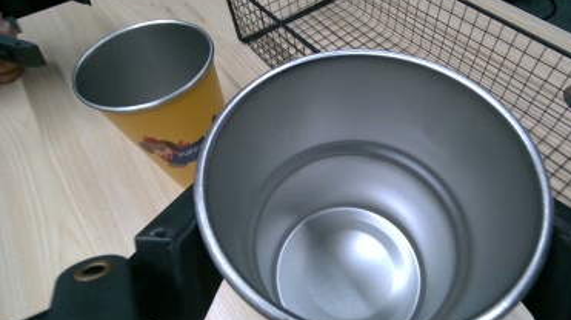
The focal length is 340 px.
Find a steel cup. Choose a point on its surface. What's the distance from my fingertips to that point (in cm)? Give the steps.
Where the fingertips would meet: pixel (352, 185), depth ≈ 11.2 cm
Steel cup: pixel (370, 205), depth ≈ 12.3 cm
Ahead = object depth − fingertip depth = 12.3 − 11.2 = 1.1 cm
Right of the fingertips ≈ 0.7 cm
Down from the fingertips ≈ 0.8 cm
Distance = √(ahead² + right² + down²) = √(1.1² + 0.7² + 0.8²) = 1.5 cm
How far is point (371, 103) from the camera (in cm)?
9.6
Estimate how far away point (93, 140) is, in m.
0.320
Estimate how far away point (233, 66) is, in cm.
37.1
